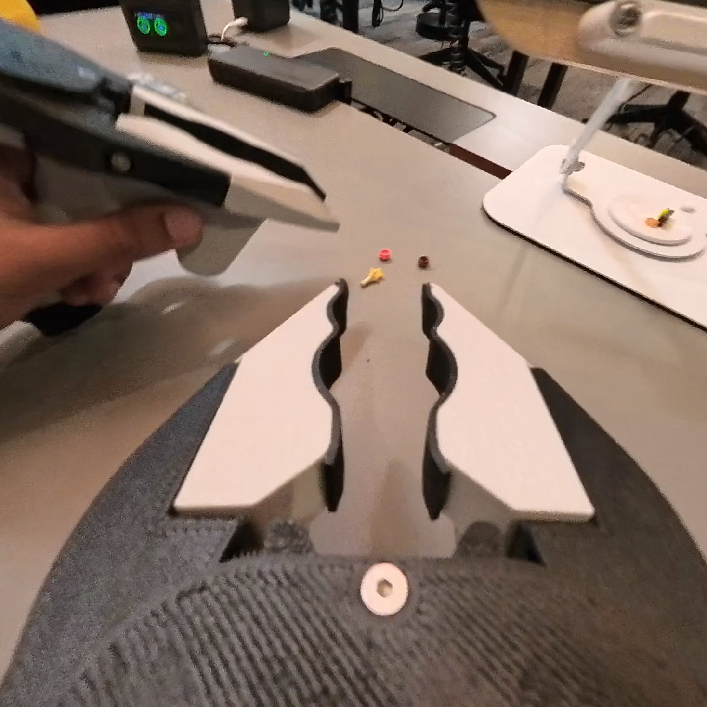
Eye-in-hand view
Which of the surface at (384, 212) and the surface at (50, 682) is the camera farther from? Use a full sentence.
Between the surface at (384, 212) and the surface at (50, 682), the more distant from the lens is the surface at (384, 212).
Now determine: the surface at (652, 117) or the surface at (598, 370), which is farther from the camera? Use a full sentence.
Of the surface at (652, 117) and the surface at (598, 370), the one with the larger depth is the surface at (652, 117).
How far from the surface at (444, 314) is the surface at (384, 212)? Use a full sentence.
distance from the surface at (384, 212) to the surface at (444, 314) is roughly 201 millimeters
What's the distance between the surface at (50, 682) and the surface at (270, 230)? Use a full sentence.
The segment joining the surface at (50, 682) and the surface at (270, 230) has a length of 253 millimeters.
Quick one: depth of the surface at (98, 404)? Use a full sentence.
The surface at (98, 404) lies at roughly 197 millimeters from the camera.
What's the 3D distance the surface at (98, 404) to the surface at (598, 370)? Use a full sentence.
The Euclidean distance from the surface at (98, 404) to the surface at (598, 370) measures 259 millimeters.
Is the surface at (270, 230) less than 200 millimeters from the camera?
No
